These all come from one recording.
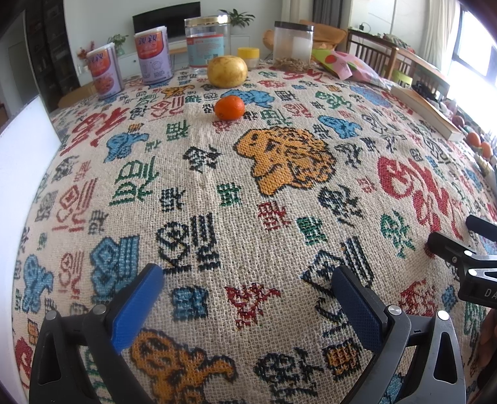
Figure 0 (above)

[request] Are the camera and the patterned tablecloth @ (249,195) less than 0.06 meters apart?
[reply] nope
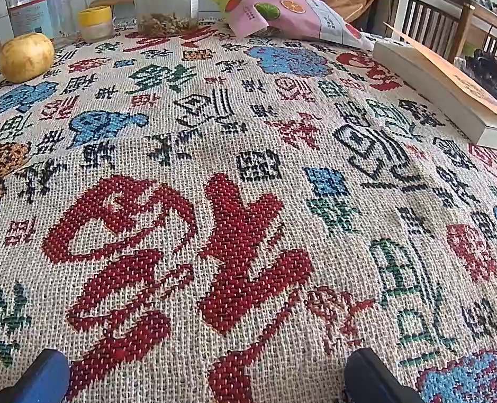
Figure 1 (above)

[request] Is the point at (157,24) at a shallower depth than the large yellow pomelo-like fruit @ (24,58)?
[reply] nope
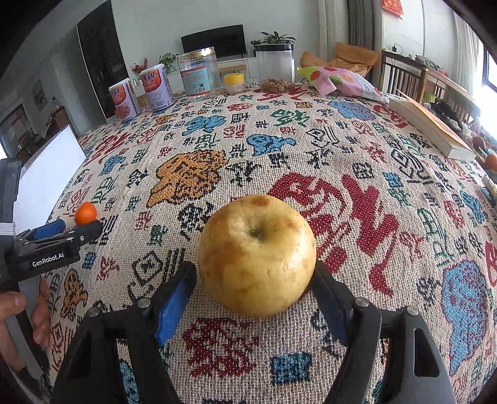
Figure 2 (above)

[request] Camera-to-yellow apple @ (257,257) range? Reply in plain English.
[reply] 0.082 meters from the camera.
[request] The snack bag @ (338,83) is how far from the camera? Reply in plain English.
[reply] About 0.302 meters.
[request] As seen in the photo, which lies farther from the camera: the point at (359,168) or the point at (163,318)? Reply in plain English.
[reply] The farther one is the point at (359,168).
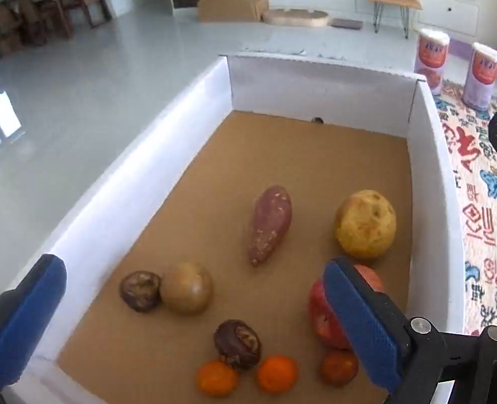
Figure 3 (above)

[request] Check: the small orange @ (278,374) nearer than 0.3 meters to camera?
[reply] yep
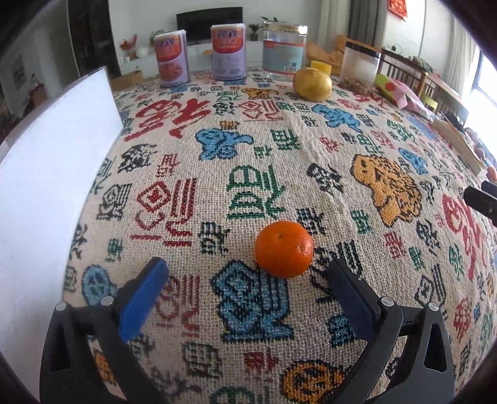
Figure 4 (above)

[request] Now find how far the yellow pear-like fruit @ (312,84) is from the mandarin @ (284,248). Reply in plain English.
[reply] Approximately 0.253 meters.
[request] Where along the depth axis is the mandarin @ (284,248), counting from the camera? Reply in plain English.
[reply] 0.095 meters, roughly.
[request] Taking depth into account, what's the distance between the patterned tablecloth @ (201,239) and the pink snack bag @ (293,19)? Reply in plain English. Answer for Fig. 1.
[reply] The distance is about 0.336 meters.
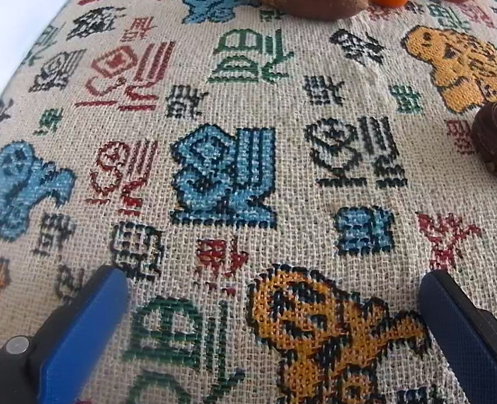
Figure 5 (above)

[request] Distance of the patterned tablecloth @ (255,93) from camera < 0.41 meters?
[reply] yep
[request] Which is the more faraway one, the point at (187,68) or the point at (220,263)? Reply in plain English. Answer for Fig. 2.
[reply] Farther: the point at (187,68)
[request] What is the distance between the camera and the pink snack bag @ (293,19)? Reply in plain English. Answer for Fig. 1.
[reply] About 0.358 meters.
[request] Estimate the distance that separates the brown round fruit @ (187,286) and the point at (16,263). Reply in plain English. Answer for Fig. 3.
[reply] About 1.115 meters, straight-line.
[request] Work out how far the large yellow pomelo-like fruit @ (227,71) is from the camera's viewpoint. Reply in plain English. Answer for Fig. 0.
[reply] Roughly 0.251 meters from the viewpoint.
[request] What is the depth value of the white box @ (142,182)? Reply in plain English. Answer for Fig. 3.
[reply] It's 0.314 meters away.
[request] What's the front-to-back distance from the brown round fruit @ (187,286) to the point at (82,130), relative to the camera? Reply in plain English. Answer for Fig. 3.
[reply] 1.292 meters, approximately.
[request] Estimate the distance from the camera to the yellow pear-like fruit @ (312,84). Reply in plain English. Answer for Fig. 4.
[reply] It's about 0.229 meters away.
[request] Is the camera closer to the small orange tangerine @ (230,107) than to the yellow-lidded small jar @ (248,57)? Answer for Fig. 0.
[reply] yep
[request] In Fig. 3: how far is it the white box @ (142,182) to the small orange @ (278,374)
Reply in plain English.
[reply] It comes to 0.229 meters.
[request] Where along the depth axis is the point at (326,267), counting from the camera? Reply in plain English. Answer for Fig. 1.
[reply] Somewhere near 0.137 meters.
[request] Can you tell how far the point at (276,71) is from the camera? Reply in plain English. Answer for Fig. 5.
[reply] 0.173 meters from the camera.
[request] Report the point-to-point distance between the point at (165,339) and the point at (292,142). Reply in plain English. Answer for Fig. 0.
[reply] About 0.191 meters, straight-line.
